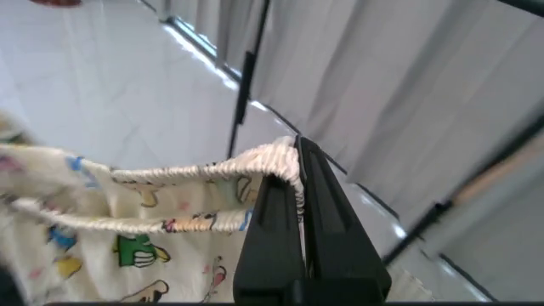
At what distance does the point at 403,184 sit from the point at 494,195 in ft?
1.419

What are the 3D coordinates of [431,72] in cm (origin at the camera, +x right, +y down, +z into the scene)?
(72.6, -36.4, 122.4)

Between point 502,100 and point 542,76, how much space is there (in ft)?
0.444

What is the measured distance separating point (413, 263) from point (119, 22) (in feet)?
9.435

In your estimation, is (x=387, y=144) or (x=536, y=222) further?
(x=387, y=144)

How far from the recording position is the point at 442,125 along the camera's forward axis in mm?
1269

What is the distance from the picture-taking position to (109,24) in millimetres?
2353

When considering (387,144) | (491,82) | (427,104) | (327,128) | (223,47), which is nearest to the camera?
(491,82)

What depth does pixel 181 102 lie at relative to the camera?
6.075 feet

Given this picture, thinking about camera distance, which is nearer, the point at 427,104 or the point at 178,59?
the point at 427,104

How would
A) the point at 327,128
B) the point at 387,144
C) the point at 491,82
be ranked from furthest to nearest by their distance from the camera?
the point at 327,128 → the point at 387,144 → the point at 491,82

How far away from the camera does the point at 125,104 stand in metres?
1.702

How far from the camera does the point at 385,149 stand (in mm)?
1500

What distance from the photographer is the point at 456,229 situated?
1237 mm

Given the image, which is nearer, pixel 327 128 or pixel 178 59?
pixel 327 128

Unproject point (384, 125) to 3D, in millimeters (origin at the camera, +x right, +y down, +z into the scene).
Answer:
(601, -148, 1435)

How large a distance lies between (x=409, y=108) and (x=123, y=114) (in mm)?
1580

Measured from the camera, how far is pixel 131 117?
1635 mm

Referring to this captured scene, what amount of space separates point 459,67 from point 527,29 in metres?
0.229

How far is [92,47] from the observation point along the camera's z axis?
2.056 m

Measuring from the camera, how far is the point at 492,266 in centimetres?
126.5

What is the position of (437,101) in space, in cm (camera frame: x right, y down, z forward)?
(76.8, -23.9, 125.0)

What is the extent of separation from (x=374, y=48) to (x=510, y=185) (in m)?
0.831
